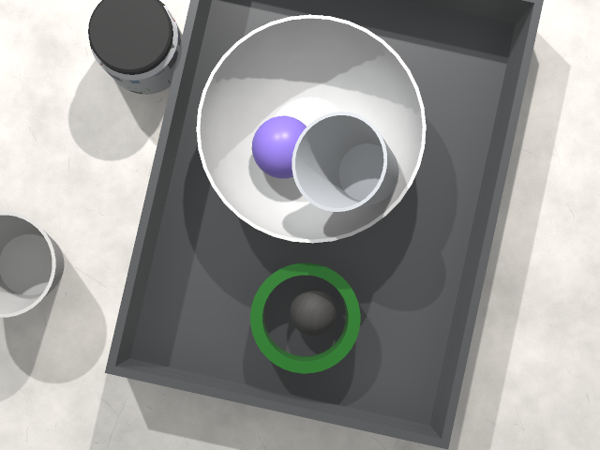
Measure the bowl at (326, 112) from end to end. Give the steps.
Actual size ~ 19.6 cm
Edge pixels: (230, 209), (391, 48)
Size in pixels = sqrt((391 - 230)**2 + (209 - 48)**2) = 228 px
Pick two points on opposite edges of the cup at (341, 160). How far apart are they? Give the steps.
Actual size ~ 8.5 cm
Edge pixels: (292, 173), (390, 149)
Size in pixels = sqrt((390 - 292)**2 + (173 - 149)**2) = 101 px
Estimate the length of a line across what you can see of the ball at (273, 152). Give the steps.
Actual size ~ 5.3 cm
Edge pixels: (268, 174), (283, 116)
Size in pixels = sqrt((283 - 268)**2 + (174 - 116)**2) = 60 px
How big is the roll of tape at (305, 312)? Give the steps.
Actual size ~ 9.6 cm
Edge pixels: (305, 263), (305, 372)
Size in pixels = 372 - 263 = 109 px
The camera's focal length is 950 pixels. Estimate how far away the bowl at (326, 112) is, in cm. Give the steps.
Distance = focal length * actual size / size in pixels = 950 * 19.6 / 228 = 81.7 cm
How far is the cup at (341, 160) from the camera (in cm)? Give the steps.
Distance = focal length * actual size / size in pixels = 950 * 8.5 / 101 = 80.0 cm
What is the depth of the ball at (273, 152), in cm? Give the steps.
Distance = focal length * actual size / size in pixels = 950 * 5.3 / 60 = 83.9 cm
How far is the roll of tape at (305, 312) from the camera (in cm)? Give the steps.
Distance = focal length * actual size / size in pixels = 950 * 9.6 / 109 = 83.7 cm
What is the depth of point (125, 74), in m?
0.819
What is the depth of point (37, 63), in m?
0.897
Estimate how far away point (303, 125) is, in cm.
84.9
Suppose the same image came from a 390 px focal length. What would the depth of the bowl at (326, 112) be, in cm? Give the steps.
Distance = focal length * actual size / size in pixels = 390 * 19.6 / 228 = 33.5 cm
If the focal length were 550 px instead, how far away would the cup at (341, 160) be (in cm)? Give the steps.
Distance = focal length * actual size / size in pixels = 550 * 8.5 / 101 = 46.3 cm
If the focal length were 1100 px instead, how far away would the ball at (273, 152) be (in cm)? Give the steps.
Distance = focal length * actual size / size in pixels = 1100 * 5.3 / 60 = 97.2 cm
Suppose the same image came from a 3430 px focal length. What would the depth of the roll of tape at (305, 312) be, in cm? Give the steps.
Distance = focal length * actual size / size in pixels = 3430 * 9.6 / 109 = 302.1 cm
